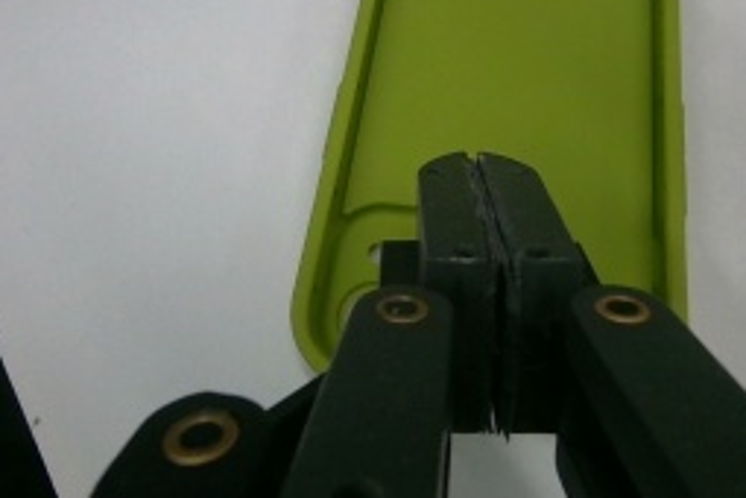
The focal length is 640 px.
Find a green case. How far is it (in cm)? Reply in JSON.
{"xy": [516, 57], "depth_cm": 15.8}
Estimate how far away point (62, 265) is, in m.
0.145
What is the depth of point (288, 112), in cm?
15.7
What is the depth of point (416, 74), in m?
0.157
